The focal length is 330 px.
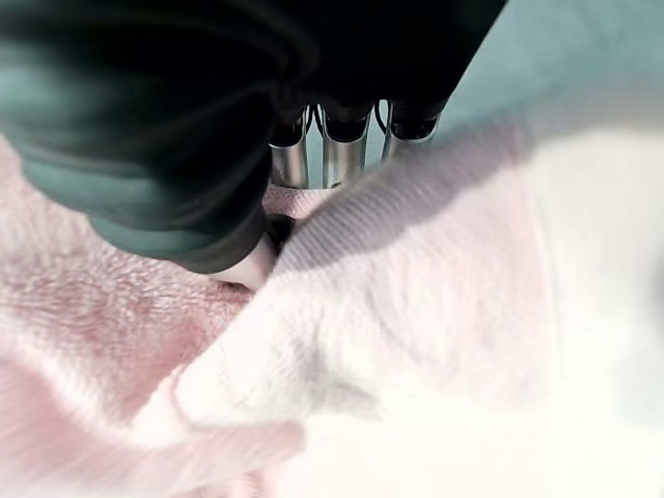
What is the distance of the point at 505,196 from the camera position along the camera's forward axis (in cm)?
8.4

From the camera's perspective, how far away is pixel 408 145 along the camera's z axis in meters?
0.121

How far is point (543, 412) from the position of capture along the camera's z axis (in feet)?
0.297

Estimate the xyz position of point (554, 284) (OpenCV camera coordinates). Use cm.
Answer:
(6.2, 0.5, 8.5)

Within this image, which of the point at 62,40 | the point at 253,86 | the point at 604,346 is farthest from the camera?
the point at 604,346

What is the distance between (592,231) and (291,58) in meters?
0.101

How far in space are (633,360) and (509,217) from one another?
74 millimetres

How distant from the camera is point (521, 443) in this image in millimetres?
95

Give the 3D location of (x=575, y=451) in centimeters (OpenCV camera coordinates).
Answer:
(7.8, 5.6, 9.8)

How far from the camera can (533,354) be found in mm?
84

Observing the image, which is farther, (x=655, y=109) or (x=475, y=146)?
(x=655, y=109)

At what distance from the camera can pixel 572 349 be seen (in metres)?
0.088

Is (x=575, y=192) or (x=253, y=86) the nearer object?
(x=253, y=86)

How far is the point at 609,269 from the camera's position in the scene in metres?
0.100

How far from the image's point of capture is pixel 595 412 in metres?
0.096

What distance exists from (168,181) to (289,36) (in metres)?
0.038

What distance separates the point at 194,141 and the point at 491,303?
7.5 cm

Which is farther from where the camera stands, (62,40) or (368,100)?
(368,100)

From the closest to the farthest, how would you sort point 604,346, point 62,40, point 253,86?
point 62,40 → point 253,86 → point 604,346

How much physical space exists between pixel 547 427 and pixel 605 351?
0.029 metres

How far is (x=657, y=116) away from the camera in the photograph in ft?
0.399

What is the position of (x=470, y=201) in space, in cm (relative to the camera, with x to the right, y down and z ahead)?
(3.8, -1.6, 8.1)

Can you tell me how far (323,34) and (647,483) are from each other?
19.4 centimetres
